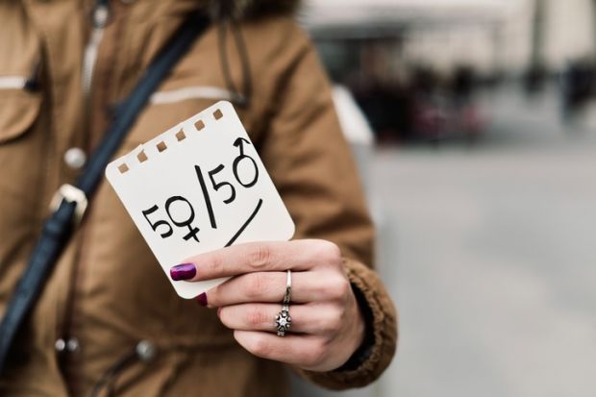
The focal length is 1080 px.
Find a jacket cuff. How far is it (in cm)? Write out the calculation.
Location: (373, 338)
Edges: (351, 386), (377, 274)
Apparent span = sqrt((377 - 351)**2 + (386 - 274)**2) = 115 px
True span ~ 7.3 cm
Depth = focal length * true span / apparent span = 1080 * 7.3 / 115 = 68.6 cm
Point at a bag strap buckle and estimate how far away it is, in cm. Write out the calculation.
Location: (70, 198)
Edges: (56, 191), (86, 209)
Apparent span = sqrt((86 - 56)**2 + (209 - 191)**2) = 35 px
True span ~ 2.2 cm
Depth = focal length * true span / apparent span = 1080 * 2.2 / 35 = 67.9 cm
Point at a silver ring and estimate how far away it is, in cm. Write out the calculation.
Location: (285, 312)
Edges: (281, 335), (290, 271)
Apparent span = sqrt((290 - 281)**2 + (335 - 271)**2) = 65 px
True span ~ 3.7 cm
Depth = focal length * true span / apparent span = 1080 * 3.7 / 65 = 61.5 cm
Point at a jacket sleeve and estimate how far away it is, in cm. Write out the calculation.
Location: (326, 197)
Edges: (294, 30), (375, 379)
Apparent span = sqrt((375 - 294)**2 + (379 - 30)**2) = 358 px
True span ~ 24.2 cm
Depth = focal length * true span / apparent span = 1080 * 24.2 / 358 = 73.0 cm
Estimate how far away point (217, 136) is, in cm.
60.8
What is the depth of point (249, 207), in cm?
61.5
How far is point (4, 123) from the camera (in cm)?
70.3
